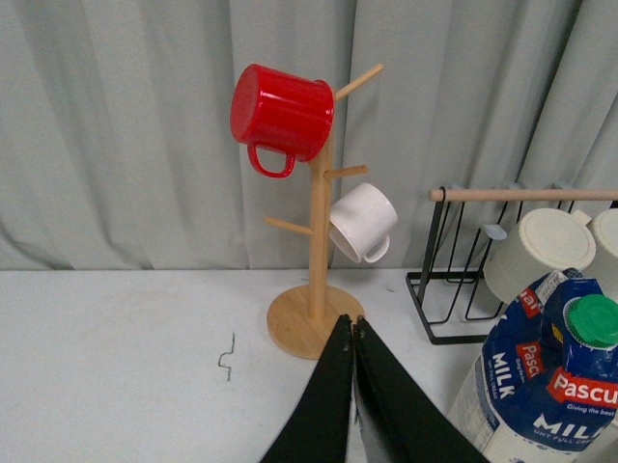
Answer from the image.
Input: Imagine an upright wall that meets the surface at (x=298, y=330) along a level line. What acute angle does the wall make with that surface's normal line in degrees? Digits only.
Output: 1
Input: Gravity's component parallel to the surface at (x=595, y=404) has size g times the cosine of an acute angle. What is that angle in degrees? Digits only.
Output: 19
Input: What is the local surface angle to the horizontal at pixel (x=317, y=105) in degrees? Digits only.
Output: 55
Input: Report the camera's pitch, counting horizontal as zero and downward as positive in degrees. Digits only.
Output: 32
